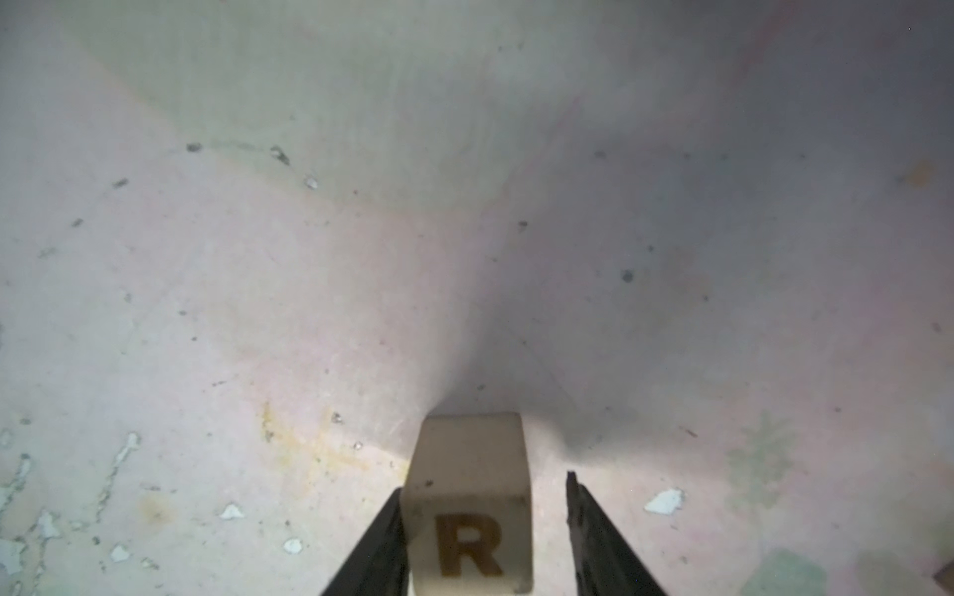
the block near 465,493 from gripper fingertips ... 0.024 m
